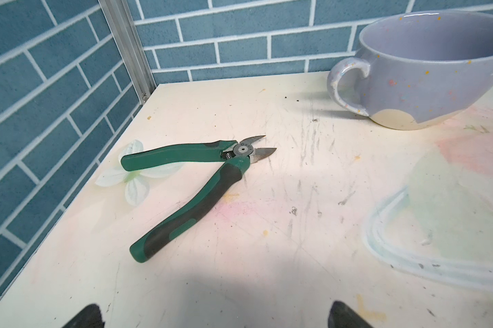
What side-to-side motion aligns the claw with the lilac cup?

Right 0.180 metres.

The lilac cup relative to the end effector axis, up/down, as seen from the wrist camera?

Up 0.079 metres.

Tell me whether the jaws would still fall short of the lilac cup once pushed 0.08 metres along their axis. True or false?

True.

